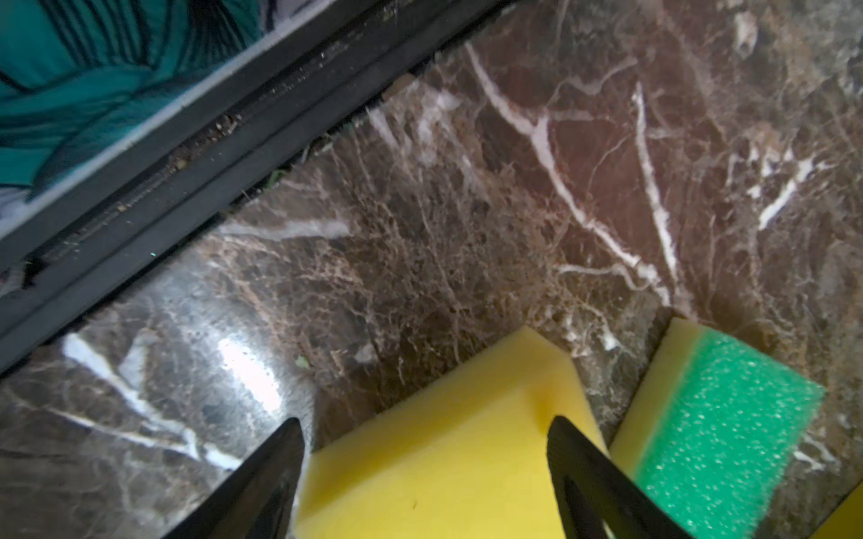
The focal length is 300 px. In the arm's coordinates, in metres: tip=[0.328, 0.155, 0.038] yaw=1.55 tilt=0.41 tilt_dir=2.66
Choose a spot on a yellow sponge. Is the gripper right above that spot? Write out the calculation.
Yellow sponge: pixel (444, 444)
Going straight down, the gripper lands at: (418, 430)
Gap right in the image ≈ 0.007 m
Gap up in the image ≈ -0.002 m
Image right, in the arm's axes = (cos(yaw), sin(yaw)) = (cos(1.55), sin(1.55)) = (0.021, 1.000)
Image up, in the arm's axes = (-sin(yaw), cos(yaw)) = (-1.000, 0.021)
Move = gap right × image right + gap up × image up = 0.007 × (0.021, 1.000) + (-0.002) × (-1.000, 0.021) = (0.002, 0.007) m
Goal = tip + move = (0.328, 0.155) + (0.002, 0.007) = (0.330, 0.162) m
Length of the move = √(0.002² + 0.007²) = 0.007 m
Lined up (within 0.02 m)? 0.007 < 0.02, so yes
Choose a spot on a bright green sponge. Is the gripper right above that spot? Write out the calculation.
Bright green sponge: pixel (719, 420)
Going straight down, the gripper lands at: (418, 430)
Gap right in the image ≈ 0.125 m
Gap up in the image ≈ -0.013 m (as if seen from straight overhead; perspective puts the point's pixel above the landing spot)
Image right, in the arm's axes = (cos(yaw), sin(yaw)) = (cos(1.55), sin(1.55)) = (0.021, 1.000)
Image up, in the arm's axes = (-sin(yaw), cos(yaw)) = (-1.000, 0.021)
Move = gap right × image right + gap up × image up = 0.125 × (0.021, 1.000) + (-0.013) × (-1.000, 0.021) = (0.016, 0.125) m
Goal = tip + move = (0.328, 0.155) + (0.016, 0.125) = (0.344, 0.280) m
Length of the move = √(0.016² + 0.125²) = 0.126 m
Lined up (within 0.02 m)? 0.126 ≥ 0.02, so no
